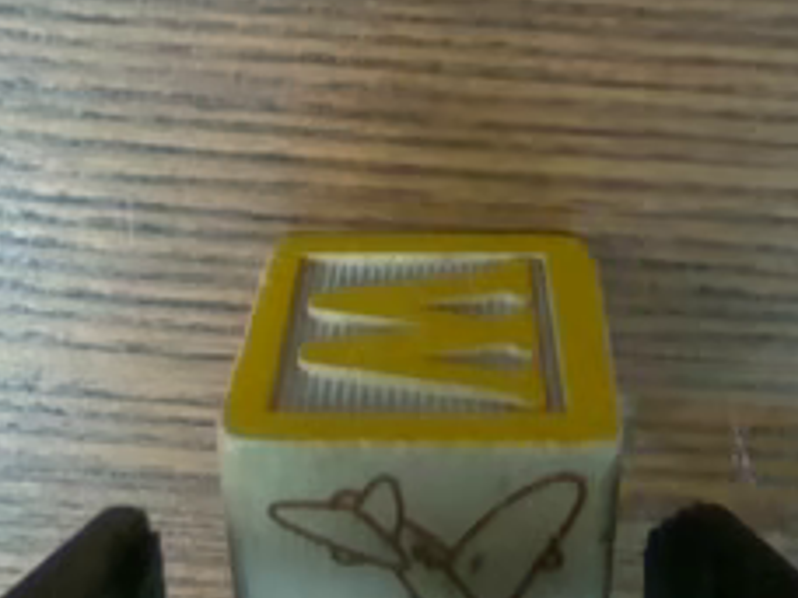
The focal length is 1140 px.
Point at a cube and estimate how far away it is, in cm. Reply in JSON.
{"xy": [425, 421], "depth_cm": 8.4}
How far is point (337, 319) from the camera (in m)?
0.095
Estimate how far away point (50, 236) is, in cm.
11.0
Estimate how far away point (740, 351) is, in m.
0.113
